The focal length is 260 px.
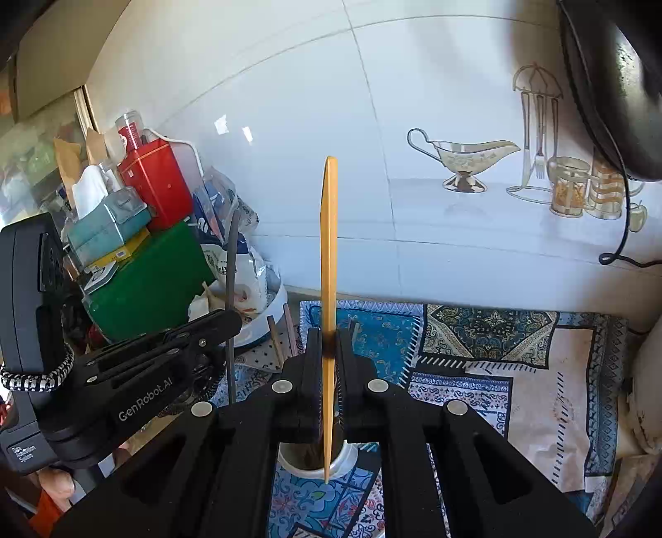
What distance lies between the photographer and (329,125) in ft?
0.926

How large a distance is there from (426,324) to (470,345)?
8.8 cm

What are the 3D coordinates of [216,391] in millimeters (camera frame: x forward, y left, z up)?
(387, 188, -208)

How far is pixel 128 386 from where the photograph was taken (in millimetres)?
69

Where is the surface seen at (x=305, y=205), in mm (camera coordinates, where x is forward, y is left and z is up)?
(385, 28, 105)

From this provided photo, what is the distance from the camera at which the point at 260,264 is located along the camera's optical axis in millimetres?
391

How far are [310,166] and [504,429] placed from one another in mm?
467

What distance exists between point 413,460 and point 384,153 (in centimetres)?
30.5

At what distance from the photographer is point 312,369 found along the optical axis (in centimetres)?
9.0

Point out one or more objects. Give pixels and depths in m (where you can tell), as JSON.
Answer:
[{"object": "yellow stick", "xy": [328, 257]}, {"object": "patterned cloth", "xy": [516, 372], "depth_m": 0.291}]

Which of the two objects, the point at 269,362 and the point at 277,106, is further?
the point at 269,362

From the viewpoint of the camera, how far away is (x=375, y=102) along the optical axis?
23.8 centimetres

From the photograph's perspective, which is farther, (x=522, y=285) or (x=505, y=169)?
(x=522, y=285)

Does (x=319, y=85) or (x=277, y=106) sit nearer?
(x=319, y=85)

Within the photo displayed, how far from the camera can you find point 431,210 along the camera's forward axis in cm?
30.0

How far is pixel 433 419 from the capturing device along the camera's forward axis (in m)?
0.065

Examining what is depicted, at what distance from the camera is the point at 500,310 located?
1.076 feet

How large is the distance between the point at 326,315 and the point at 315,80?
0.284 m
